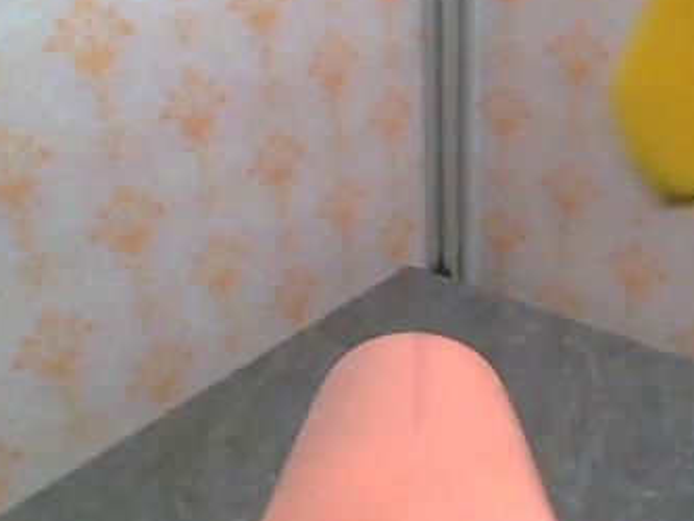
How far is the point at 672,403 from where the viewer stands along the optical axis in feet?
1.986

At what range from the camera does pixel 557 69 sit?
2.328 feet

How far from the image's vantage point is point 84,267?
0.556m

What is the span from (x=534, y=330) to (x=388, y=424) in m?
0.659

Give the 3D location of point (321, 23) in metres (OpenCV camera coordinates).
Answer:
(-0.019, -0.188, 0.662)

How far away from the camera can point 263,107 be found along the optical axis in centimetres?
63.9

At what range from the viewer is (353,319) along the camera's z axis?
2.442 ft

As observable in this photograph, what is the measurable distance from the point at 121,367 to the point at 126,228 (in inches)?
4.07

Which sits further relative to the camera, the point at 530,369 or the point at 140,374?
the point at 530,369

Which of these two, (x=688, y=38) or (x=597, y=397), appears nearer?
(x=688, y=38)

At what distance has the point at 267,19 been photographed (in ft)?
2.036

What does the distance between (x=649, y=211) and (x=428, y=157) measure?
0.719ft

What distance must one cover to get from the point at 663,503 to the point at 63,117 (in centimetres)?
45.3

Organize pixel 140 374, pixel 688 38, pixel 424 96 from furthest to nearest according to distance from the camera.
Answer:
pixel 424 96, pixel 140 374, pixel 688 38

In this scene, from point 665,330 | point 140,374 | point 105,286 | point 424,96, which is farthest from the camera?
point 424,96

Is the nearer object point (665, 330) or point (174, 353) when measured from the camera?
point (174, 353)

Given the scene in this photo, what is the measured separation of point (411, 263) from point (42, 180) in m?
0.415

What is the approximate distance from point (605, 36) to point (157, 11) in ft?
1.173

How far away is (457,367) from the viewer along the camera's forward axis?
83mm

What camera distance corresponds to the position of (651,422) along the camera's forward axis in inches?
23.10

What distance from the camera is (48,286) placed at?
0.541m

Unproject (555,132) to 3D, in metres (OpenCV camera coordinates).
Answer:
(0.189, -0.116, 0.735)

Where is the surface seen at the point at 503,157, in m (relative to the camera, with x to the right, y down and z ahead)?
(0.151, -0.099, 0.784)
